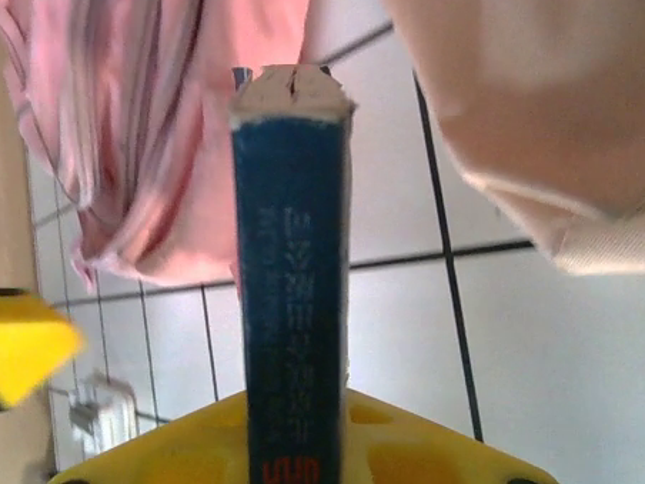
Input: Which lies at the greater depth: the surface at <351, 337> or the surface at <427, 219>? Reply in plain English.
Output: That's the surface at <351, 337>.
